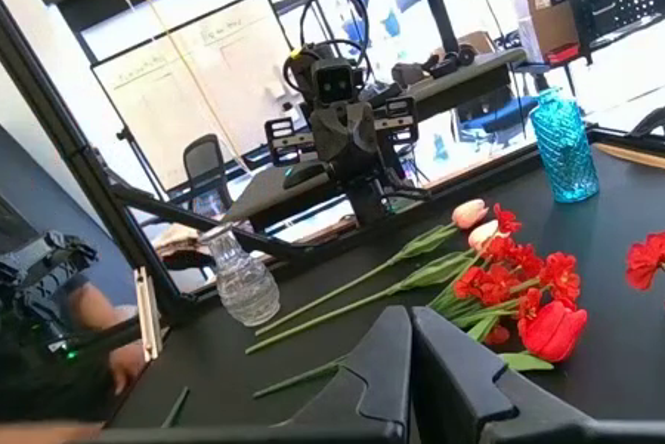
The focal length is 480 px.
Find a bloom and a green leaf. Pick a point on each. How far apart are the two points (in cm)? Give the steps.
Bloom: pixel (550, 333), depth ≈ 33.5 cm
Green leaf: pixel (525, 360), depth ≈ 34.9 cm
Difference across the image ≈ 2.6 cm
Depth difference = 34.9 - 33.5 = 1.4 cm
Total distance = √(difference across the image² + depth difference²) = √(2.6² + 1.4²) = 3.0 cm
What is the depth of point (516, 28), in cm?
243.4
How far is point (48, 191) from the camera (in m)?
3.021
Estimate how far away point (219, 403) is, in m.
0.487
